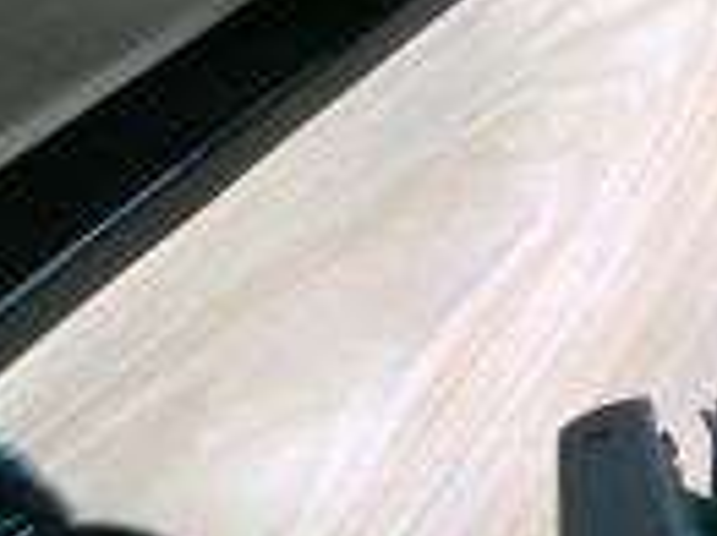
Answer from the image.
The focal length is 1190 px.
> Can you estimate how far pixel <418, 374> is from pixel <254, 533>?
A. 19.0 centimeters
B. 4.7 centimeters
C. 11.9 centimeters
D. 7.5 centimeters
B.
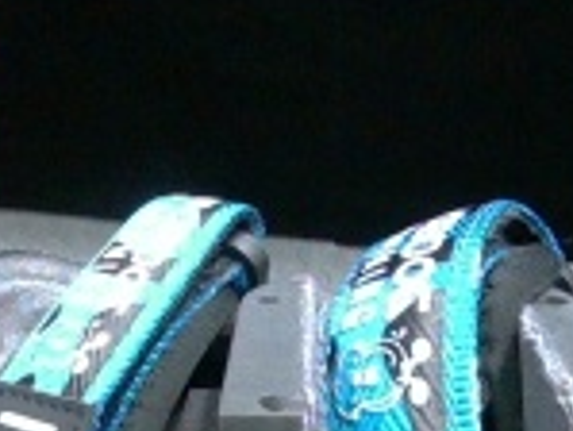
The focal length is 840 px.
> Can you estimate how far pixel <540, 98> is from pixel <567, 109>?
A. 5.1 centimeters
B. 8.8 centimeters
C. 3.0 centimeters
A.
